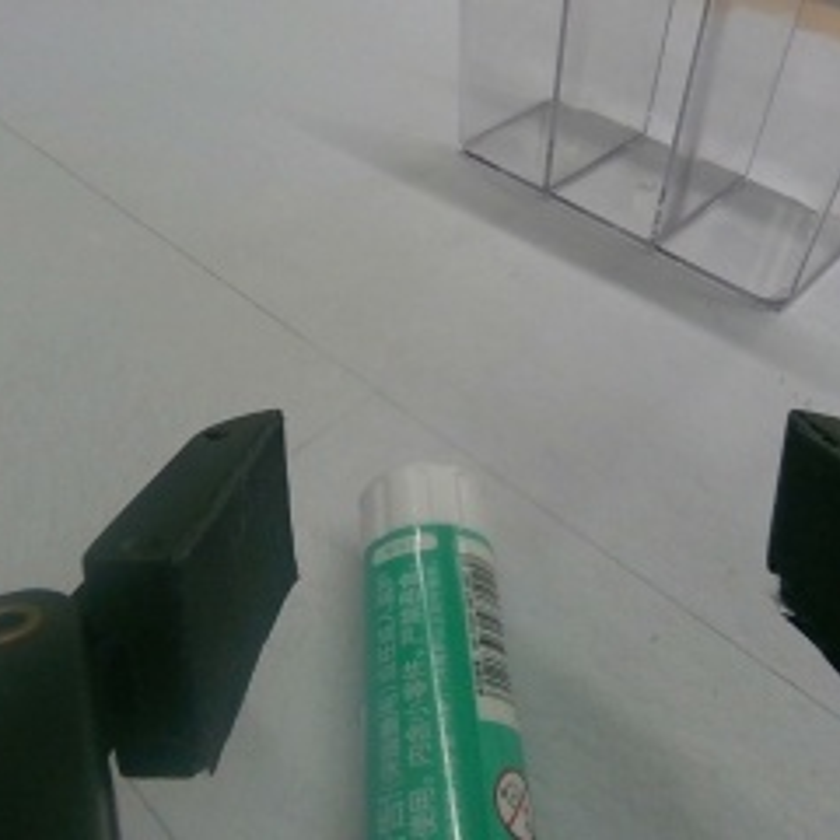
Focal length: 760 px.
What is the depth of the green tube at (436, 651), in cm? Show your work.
Physical size ≈ 2.3 cm
Edge pixels: (367, 652), (507, 650)
Size in pixels = √((507 − 367)² + (652 − 650)²) = 140 px
Depth = focal length × physical size ÷ size in pixels = 760 × 2.3 ÷ 140 = 12.5 cm
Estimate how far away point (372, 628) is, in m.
0.13
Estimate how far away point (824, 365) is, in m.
0.20
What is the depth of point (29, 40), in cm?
33.0
